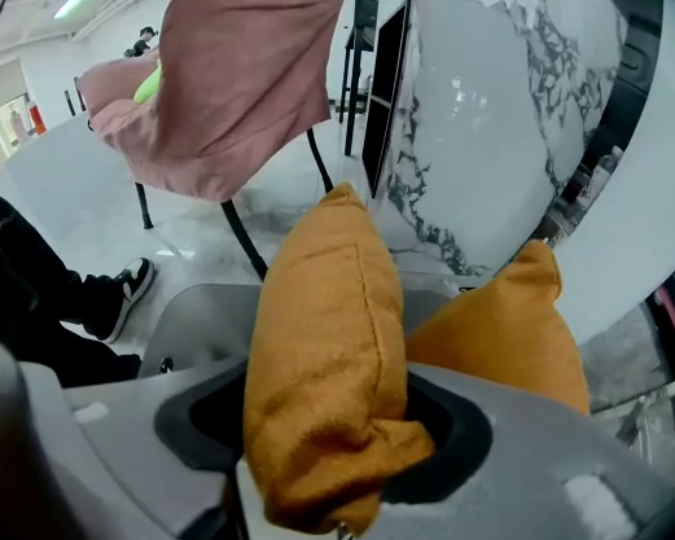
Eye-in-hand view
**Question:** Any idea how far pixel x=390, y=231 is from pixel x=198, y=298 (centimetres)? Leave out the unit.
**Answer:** 39.6

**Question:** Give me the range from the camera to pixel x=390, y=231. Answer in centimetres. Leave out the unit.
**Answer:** 44.2

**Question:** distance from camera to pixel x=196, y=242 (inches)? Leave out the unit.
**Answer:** 21.6

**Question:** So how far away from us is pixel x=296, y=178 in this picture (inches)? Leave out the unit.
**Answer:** 32.8

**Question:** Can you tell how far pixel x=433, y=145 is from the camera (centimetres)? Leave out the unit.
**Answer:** 28.3

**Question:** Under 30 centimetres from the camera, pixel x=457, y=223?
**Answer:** no

